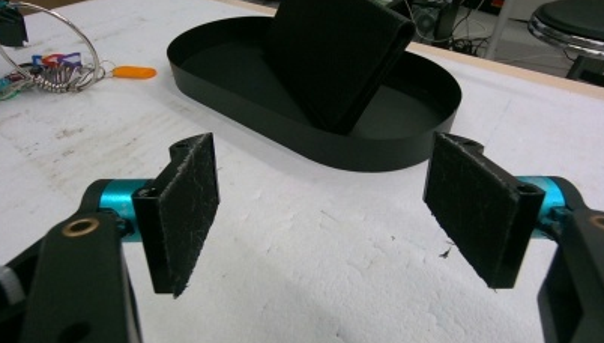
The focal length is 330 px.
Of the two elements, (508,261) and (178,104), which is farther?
(178,104)

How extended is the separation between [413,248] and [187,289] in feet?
0.417

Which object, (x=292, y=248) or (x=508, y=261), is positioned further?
(x=292, y=248)

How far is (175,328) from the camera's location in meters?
0.155

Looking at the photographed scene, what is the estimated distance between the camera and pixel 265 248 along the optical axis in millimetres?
189

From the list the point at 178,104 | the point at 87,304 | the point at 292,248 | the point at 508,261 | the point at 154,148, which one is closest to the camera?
the point at 87,304

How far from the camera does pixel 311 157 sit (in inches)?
9.54

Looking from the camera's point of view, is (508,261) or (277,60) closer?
(508,261)

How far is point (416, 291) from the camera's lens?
16.9 cm

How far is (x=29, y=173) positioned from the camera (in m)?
0.237

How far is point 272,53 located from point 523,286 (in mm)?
302

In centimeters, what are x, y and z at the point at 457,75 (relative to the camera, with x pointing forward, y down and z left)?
(34.3, -10.0, -16.2)

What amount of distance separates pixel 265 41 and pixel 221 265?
27.8 centimetres

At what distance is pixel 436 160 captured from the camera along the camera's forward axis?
4.36 inches

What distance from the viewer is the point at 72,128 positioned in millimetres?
279

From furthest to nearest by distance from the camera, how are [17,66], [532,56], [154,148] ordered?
1. [532,56]
2. [17,66]
3. [154,148]

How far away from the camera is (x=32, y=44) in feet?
1.381

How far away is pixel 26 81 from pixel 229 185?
28.0cm

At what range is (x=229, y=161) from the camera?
0.804 feet

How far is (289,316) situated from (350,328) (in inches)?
1.18

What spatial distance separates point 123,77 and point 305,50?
20.1 cm

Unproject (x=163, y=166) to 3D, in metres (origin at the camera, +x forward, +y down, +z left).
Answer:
(0.242, -0.004, 0.104)

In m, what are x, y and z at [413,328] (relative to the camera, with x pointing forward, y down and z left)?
(0.155, 0.075, -0.053)
